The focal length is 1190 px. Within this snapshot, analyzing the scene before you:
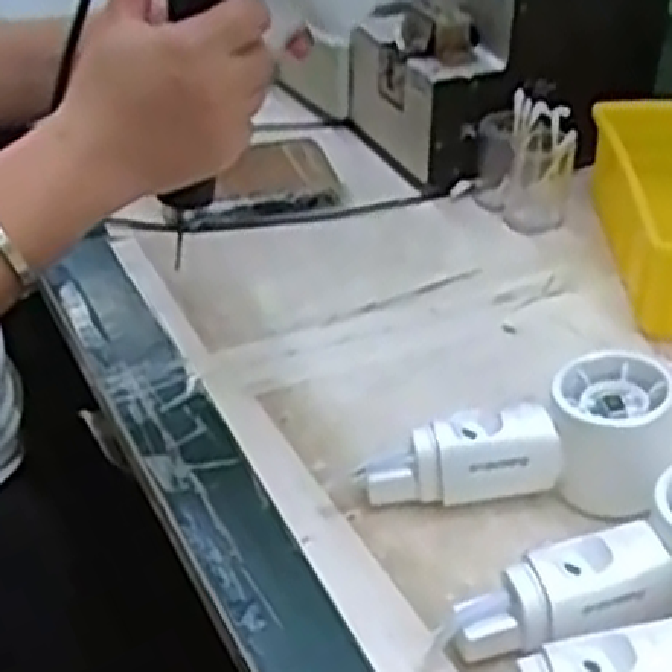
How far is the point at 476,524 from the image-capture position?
548 mm

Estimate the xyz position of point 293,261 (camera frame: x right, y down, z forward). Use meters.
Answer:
(-0.026, -0.045, 0.735)

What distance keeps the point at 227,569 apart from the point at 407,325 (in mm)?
217

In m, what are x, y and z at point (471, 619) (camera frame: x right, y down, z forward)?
(0.054, 0.114, 0.469)

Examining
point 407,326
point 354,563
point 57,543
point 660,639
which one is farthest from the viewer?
point 57,543

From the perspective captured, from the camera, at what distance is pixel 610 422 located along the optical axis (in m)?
0.535

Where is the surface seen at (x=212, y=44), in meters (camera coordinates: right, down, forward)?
(-0.063, -0.149, 0.628)

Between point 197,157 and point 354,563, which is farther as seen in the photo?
point 197,157

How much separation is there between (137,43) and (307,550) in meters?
0.272

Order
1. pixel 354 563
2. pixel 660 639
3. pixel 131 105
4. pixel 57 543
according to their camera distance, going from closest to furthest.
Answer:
pixel 660 639 < pixel 354 563 < pixel 131 105 < pixel 57 543

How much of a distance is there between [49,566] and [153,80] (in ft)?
1.076

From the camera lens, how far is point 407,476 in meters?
0.545

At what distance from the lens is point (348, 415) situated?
633 mm

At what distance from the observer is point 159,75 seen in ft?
1.997

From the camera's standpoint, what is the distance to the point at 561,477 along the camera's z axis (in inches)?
21.72

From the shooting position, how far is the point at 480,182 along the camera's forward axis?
81.6 centimetres

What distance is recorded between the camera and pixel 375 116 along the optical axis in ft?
2.844

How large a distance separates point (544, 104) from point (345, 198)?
147mm

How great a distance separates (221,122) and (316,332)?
0.412ft

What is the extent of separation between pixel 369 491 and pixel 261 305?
0.176m

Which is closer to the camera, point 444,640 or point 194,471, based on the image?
point 444,640

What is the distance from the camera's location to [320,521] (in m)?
0.551

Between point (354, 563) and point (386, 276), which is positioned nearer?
point (354, 563)
